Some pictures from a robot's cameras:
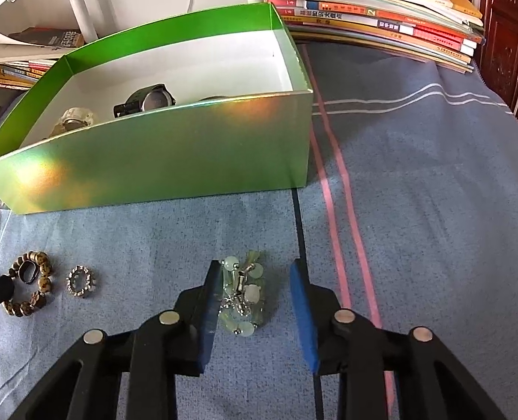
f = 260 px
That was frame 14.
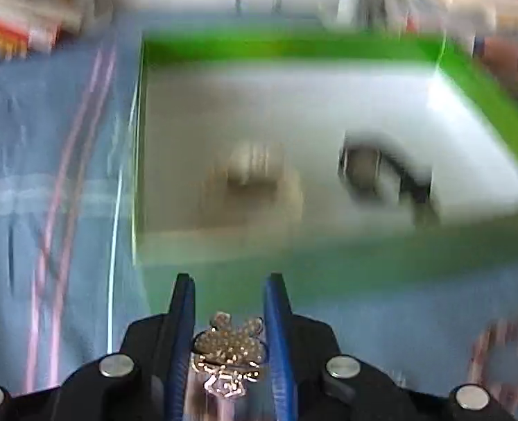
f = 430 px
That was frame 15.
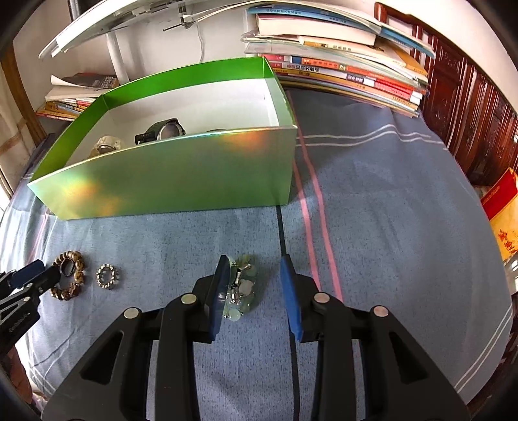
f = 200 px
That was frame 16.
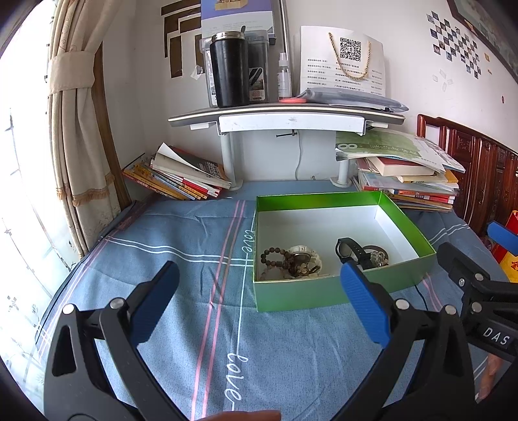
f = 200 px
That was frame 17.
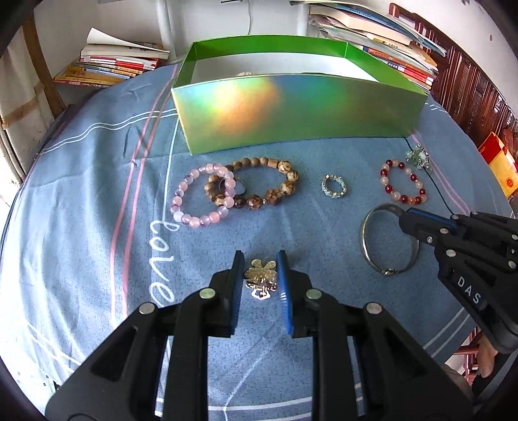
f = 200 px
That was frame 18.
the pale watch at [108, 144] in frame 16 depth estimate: 18 centimetres.
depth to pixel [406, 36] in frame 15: 34 centimetres.
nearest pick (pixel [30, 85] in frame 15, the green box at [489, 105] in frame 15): The green box at [489, 105] in frame 15.
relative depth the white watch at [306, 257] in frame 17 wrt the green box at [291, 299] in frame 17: 7 centimetres.
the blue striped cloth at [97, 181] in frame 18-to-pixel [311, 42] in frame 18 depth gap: 8 centimetres.
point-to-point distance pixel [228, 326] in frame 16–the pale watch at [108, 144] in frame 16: 23 centimetres.
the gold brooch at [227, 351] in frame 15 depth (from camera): 12 centimetres.
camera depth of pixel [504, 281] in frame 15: 26 centimetres.
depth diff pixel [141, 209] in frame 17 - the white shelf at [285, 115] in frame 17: 23 centimetres.
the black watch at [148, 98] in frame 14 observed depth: 18 centimetres.
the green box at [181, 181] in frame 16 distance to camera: 13 centimetres.
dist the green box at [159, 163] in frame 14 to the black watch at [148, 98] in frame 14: 8 centimetres.
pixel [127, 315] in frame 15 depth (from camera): 23 centimetres.
